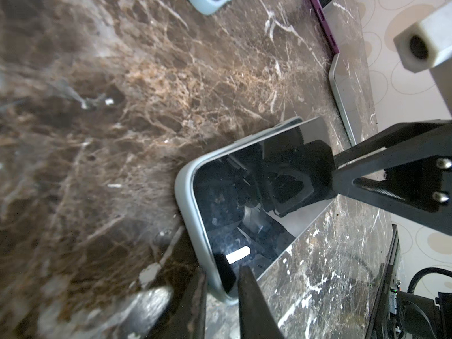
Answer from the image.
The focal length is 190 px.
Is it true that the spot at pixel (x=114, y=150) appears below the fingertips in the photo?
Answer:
no
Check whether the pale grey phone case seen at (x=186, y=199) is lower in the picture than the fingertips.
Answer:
no
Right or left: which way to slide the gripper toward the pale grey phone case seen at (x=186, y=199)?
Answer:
left
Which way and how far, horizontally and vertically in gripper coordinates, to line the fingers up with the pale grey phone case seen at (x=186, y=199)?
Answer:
left 0.016 m, up 0.037 m
